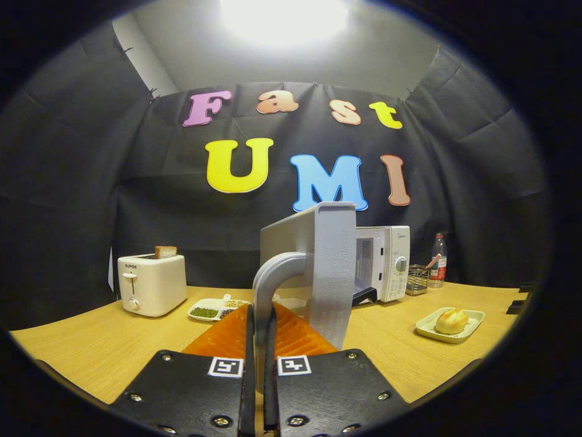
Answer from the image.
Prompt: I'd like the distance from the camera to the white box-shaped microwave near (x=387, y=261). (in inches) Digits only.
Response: 18.2

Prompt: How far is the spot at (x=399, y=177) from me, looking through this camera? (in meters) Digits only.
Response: 0.884

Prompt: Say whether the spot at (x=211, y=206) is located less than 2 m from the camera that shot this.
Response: Yes

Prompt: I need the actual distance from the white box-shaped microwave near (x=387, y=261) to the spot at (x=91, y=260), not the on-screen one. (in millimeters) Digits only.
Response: 1036

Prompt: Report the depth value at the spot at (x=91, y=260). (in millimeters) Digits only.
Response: 469

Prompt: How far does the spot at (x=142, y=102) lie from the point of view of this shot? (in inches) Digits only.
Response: 29.5

